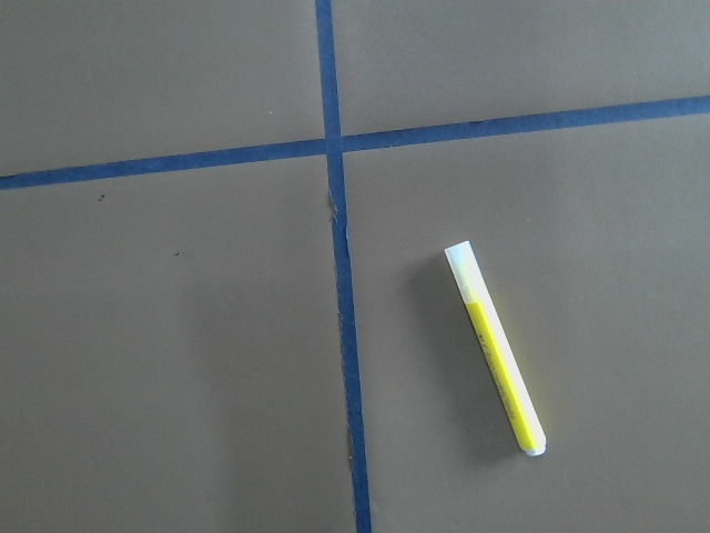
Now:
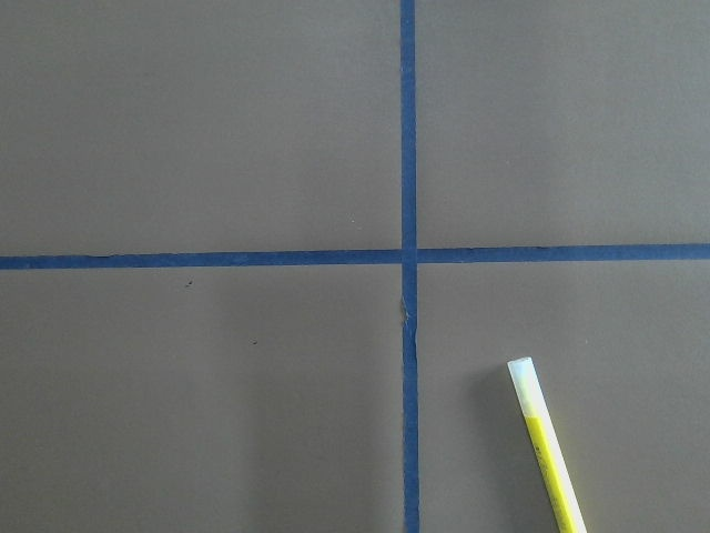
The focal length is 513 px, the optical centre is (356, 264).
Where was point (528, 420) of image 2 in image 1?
[469, 306]
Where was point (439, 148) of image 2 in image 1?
[358, 22]
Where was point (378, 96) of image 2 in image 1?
out of view
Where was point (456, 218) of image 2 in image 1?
[381, 98]
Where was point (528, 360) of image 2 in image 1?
[466, 244]
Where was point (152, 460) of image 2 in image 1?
[81, 387]
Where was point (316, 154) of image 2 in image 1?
[225, 42]
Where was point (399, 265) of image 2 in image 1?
[324, 156]
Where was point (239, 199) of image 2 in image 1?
[146, 99]
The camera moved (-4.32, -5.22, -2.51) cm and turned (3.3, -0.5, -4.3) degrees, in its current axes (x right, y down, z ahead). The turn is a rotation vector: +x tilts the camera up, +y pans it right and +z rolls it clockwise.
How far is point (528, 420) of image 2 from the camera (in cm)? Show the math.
In image 1: (469, 306)
Lens distortion: small
Corrected for the turn = (469, 306) rotated by (-3.3, 0.5, 4.3) degrees = (470, 345)
Shift in y = 345 - 420 = -75 px
Pixels from centre = 345 - 264 = 81 px
Depth = (focal length * move down - pixels from centre * move ahead) / shift = (513 * (-5.22) - 81 * (-2.51)) / (-75) = (-2677.86 - (-203.31)) / (-75) = -2474.55 / (-75) = 33.0 cm
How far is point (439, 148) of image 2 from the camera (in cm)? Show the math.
In image 1: (358, 22)
Lens distortion: small
Corrected for the turn = (358, 22) rotated by (-3.3, 0.5, 4.3) degrees = (379, 58)
Shift in y = 58 - 148 = -90 px
Pixels from centre = 58 - 264 = -206 px
Depth = (focal length * move down - pixels from centre * move ahead) / shift = (513 * (-5.22) - (-206) * (-2.51)) / (-90) = (-2677.86 - 517.06) / (-90) = -3194.92 / (-90) = 35.5 cm
